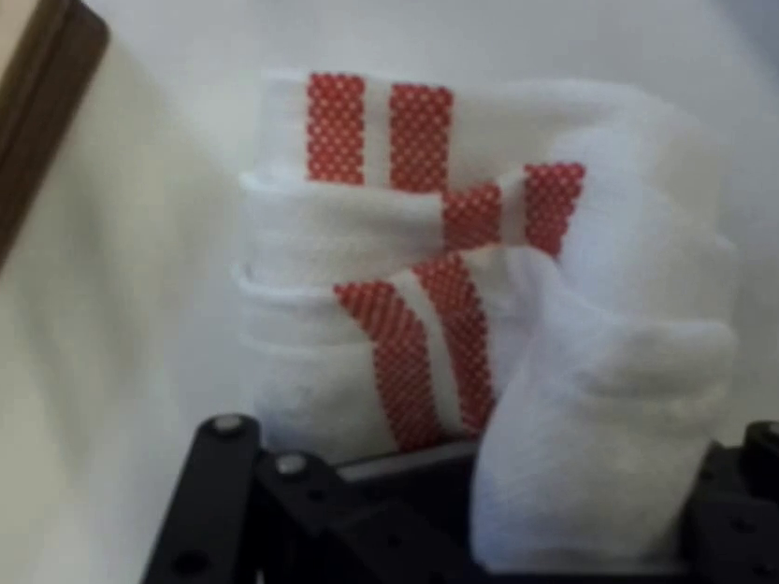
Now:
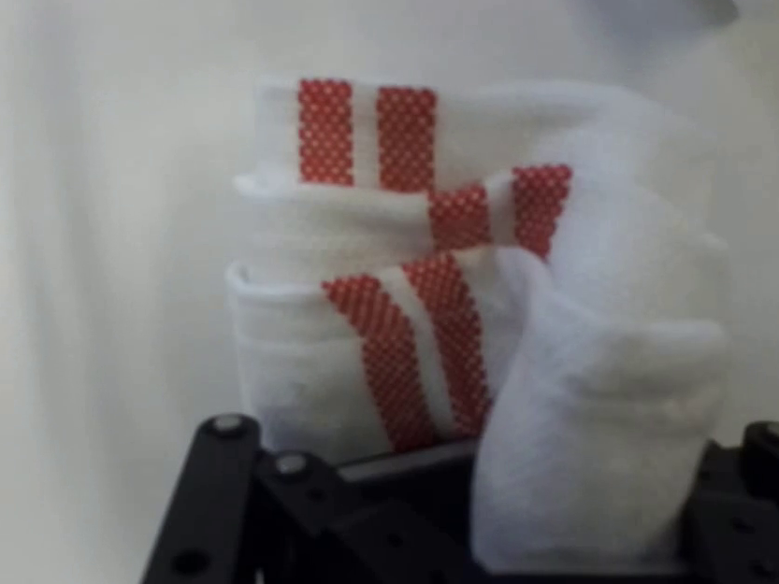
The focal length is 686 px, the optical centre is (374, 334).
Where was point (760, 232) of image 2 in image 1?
out of view
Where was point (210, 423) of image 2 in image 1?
on the gripper
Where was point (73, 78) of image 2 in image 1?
hidden
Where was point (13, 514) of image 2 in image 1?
out of view
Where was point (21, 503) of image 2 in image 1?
out of view
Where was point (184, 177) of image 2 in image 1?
hidden
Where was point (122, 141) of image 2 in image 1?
hidden
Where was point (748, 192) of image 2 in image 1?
out of view
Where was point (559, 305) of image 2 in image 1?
moved
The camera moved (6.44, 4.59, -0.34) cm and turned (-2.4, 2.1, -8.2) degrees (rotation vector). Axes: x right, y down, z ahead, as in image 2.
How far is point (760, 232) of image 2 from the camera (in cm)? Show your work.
In image 1: out of view, so can't triangulate
Estimated depth ~ 16.2 cm
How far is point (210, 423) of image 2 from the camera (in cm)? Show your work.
In image 1: it moves with the camera, so can't triangulate
Estimated depth ~ 13.2 cm
